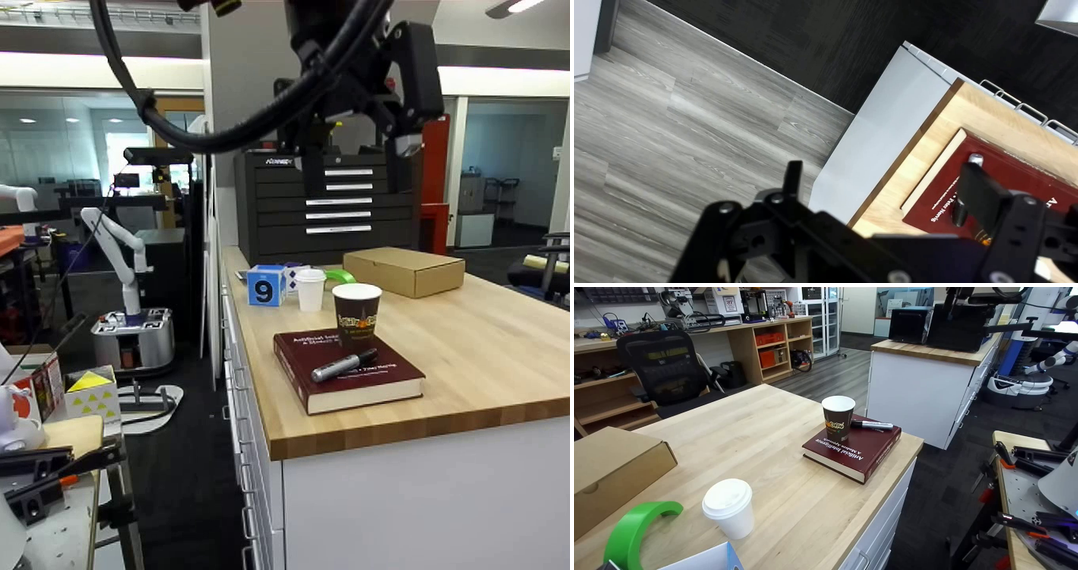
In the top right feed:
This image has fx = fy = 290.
1. So how far is the spot at x=1039, y=102 from the spot at x=914, y=38?
Options: 0.7 metres | 1.2 metres
0.7 metres
2. At what distance from the camera does the spot at x=1039, y=102 appear?
Options: 8.8 metres | 1.4 metres | 2.5 metres | 4.7 metres
1.4 metres
3. Please report the distance between the lens and the spot at x=643, y=213.
Options: 0.9 metres | 1.2 metres | 1.8 metres | 2.7 metres
1.8 metres
4. Say how far the spot at x=762, y=93 is from the spot at x=637, y=269.
Options: 1.7 metres | 6.0 metres | 3.2 metres
1.7 metres
5. i need the depth for the spot at x=914, y=38
Options: 12.2 metres | 5.7 metres | 1.3 metres | 2.7 metres
1.3 metres
6. Please tell me the depth of the spot at x=939, y=44 as seen from the camera.
Options: 1.3 metres | 1.9 metres | 0.8 metres | 0.6 metres
1.3 metres
7. What is the distance between the spot at x=643, y=213 and the spot at x=668, y=137, measured point to point?
Options: 1.3 metres | 0.6 metres
0.6 metres
8. How far back from the lens is the spot at x=668, y=137?
Options: 2.6 metres | 7.0 metres | 4.3 metres | 1.6 metres
1.6 metres
